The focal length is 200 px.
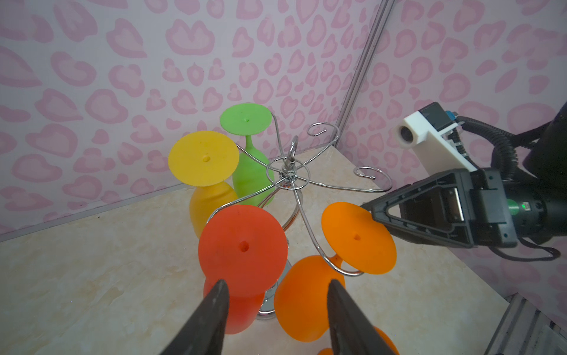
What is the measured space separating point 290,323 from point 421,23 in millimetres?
804

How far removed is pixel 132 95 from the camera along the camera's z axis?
1.456ft

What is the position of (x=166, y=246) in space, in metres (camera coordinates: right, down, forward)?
(-0.270, 0.159, 0.489)

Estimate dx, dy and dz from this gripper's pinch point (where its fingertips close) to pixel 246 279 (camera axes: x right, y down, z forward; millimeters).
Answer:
(-22, 23, 60)

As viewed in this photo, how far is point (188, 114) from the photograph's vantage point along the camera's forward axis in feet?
1.75

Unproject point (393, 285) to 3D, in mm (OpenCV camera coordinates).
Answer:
(304, 259, 509)

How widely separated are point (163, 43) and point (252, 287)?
1.602 feet

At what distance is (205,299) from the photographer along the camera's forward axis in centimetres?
7.9

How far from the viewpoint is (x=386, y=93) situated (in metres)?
0.72

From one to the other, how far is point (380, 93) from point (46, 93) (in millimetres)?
911

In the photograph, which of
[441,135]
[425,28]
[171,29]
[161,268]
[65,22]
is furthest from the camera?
[425,28]

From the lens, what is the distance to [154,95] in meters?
0.47

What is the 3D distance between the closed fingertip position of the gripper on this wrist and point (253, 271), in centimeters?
7.0

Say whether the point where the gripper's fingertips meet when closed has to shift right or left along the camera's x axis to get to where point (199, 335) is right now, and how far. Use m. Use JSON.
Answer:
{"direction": "left", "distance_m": 0.024}

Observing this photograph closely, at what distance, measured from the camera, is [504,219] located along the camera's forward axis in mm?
164

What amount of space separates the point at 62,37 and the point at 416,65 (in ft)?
2.85

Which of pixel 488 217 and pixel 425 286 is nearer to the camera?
pixel 488 217

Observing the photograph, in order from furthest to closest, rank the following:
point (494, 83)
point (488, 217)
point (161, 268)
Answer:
point (494, 83)
point (161, 268)
point (488, 217)

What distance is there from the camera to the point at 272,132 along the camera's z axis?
731mm

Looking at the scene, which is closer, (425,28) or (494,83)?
(494,83)

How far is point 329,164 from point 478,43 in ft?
1.67

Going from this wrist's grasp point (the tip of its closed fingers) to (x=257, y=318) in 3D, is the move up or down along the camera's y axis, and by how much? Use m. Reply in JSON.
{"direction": "down", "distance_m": 0.220}

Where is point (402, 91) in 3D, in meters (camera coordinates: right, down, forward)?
(0.432, -0.274, 0.676)

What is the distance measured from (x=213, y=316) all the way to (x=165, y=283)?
1.495 ft

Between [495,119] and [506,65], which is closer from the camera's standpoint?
[506,65]

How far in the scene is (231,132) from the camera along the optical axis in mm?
273

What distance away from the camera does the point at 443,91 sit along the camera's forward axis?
1.926 feet
